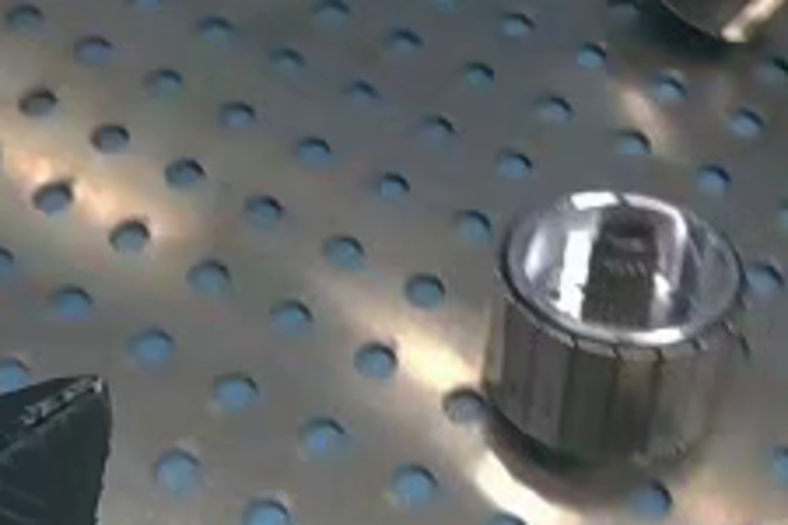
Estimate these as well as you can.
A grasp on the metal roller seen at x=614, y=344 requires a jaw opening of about three centimetres.
